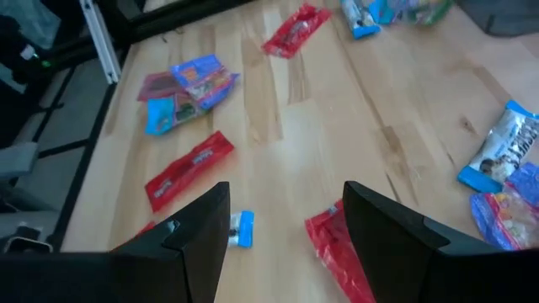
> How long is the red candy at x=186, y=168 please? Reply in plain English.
The true length of the red candy at x=186, y=168, not its pixel size, is 4.3 inches.
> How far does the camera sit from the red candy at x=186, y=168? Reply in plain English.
In camera coordinates, the red candy at x=186, y=168 has a depth of 12.2 inches.
